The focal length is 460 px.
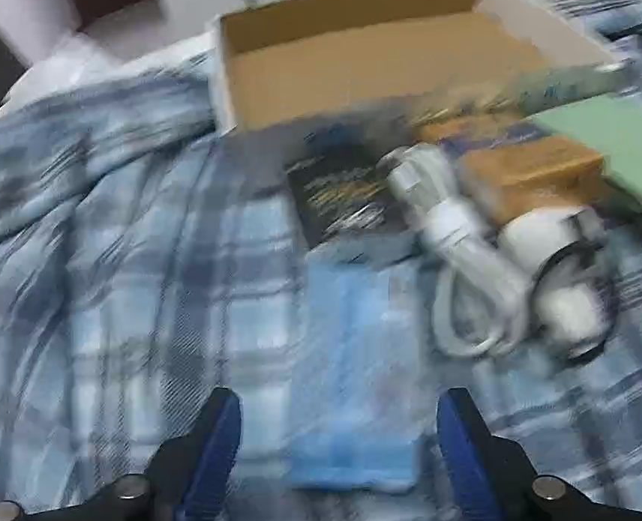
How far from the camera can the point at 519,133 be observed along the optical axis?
19.7cm

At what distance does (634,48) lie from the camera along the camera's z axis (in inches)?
11.42

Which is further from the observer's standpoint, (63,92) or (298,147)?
(63,92)

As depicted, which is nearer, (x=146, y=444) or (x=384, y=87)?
(x=146, y=444)

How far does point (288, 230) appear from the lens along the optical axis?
0.724 ft

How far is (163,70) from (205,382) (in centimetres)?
26.4

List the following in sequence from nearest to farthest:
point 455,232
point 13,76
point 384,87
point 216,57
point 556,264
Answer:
point 556,264, point 455,232, point 216,57, point 384,87, point 13,76

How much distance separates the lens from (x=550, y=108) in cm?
23.1

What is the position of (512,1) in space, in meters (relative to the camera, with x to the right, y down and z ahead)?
(0.153, -0.214, 0.310)

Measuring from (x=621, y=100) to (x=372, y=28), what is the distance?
0.21 metres

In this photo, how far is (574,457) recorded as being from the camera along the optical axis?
12.9 cm

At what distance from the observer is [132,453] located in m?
0.16

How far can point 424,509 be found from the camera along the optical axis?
0.13 metres

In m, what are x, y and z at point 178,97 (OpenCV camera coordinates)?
(-0.100, -0.114, 0.298)

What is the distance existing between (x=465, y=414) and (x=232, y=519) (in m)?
0.09

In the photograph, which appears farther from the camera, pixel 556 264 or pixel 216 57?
pixel 216 57

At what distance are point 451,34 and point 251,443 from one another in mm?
330

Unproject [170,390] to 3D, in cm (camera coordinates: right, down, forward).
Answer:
(-5.6, 4.8, 16.0)

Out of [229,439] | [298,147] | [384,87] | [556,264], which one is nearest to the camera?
[229,439]

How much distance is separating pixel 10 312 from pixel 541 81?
0.30m

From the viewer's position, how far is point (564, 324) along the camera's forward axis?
0.477ft

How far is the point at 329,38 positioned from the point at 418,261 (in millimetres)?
241

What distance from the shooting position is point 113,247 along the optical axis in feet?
0.74
